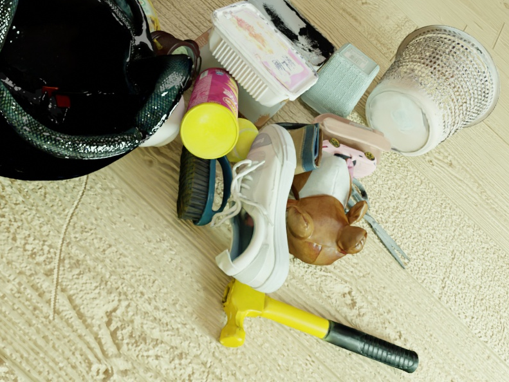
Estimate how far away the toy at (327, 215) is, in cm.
86.8
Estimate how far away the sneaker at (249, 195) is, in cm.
76.3
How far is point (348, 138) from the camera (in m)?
0.98
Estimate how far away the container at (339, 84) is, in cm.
105.5
